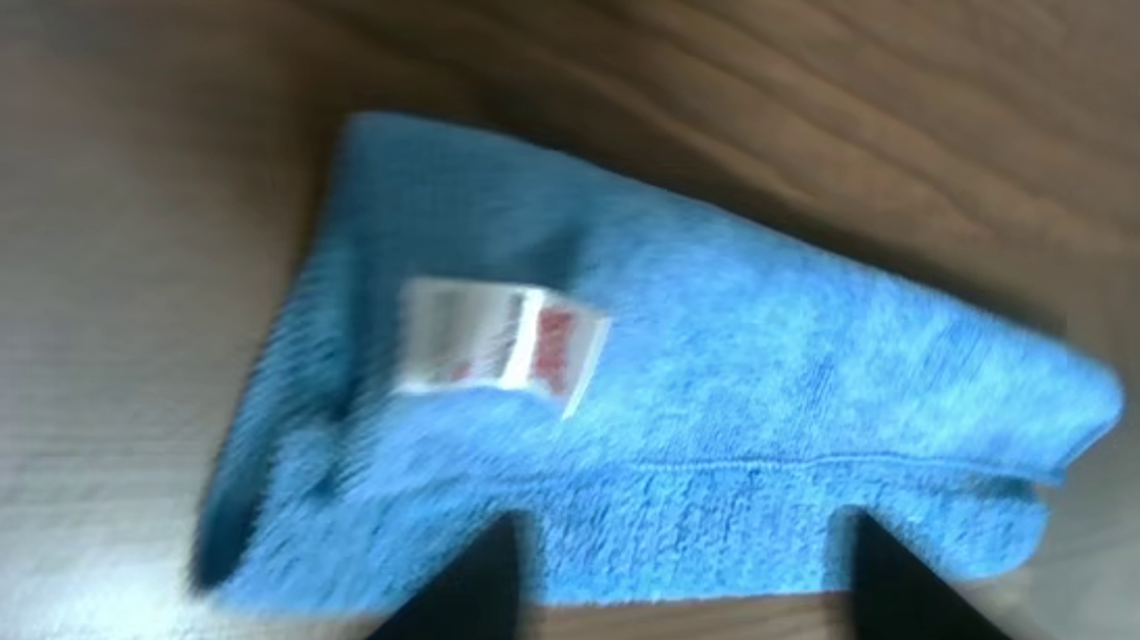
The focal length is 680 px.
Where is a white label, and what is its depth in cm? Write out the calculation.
Position in the image: (503, 336)
Opposite edges: (402, 330), (596, 358)
Span in the image = √((596 - 402)² + (358 - 330)²) = 196 px
Physical span ≈ 3.9 cm
Distance from the camera = focal length · physical span / span in the image = 680 · 3.9 / 196 = 13.5 cm
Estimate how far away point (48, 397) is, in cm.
12.3
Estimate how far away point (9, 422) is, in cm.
12.1
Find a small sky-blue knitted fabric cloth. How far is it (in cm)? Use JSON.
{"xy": [807, 390], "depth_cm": 20.5}
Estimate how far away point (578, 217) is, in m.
0.143
